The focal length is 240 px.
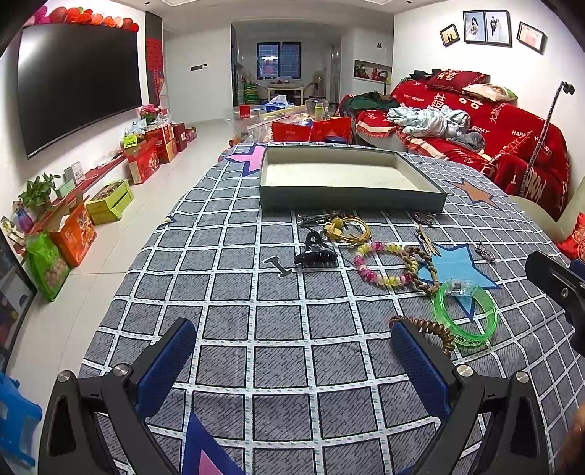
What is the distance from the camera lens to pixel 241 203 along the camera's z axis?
0.333 meters

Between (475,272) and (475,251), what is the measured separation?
0.048 metres

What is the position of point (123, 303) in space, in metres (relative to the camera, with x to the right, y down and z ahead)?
(-0.167, 0.062, 0.183)

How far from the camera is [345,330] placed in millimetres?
173

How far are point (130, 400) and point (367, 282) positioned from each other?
0.206 meters

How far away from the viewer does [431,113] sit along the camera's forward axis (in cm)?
134.4

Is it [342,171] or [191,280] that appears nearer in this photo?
[191,280]

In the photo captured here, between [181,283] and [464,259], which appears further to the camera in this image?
[464,259]

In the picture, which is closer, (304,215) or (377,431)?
(377,431)

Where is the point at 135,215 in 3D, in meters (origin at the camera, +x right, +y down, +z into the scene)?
(-1.109, -0.172, 1.404)

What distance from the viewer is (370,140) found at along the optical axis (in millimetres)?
2248

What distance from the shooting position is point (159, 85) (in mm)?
2630

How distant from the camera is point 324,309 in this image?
0.622 ft

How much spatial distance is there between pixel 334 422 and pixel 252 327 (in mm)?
96

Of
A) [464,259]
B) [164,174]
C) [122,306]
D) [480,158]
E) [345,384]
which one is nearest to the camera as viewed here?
[345,384]

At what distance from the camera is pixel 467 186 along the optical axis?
44.8 cm

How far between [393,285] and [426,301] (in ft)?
0.126

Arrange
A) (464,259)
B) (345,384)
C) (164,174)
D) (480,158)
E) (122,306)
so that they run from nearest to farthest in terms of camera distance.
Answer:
(345,384) → (122,306) → (464,259) → (480,158) → (164,174)

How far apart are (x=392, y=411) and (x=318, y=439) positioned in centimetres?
5.3

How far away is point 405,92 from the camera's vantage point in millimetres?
2309

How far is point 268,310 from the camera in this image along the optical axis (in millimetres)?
188

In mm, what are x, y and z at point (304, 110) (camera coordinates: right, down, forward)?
(63, -677, 1128)

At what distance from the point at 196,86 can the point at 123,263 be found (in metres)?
4.212
